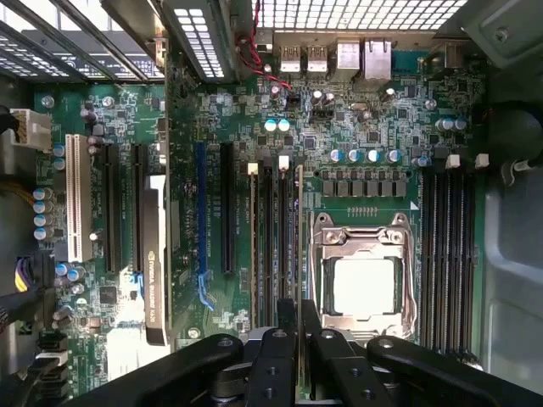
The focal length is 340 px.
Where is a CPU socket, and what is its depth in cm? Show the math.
Location: (362, 292)
Endpoints: (360, 226), (365, 342)
Apparent span = sqrt((365 - 360)**2 + (342 - 226)**2) = 116 px
True span ~ 8.3 cm
Depth = focal length * true span / apparent span = 340 * 8.3 / 116 = 24.3 cm
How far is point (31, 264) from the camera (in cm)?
21.0
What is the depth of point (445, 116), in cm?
23.9
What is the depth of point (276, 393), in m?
0.075
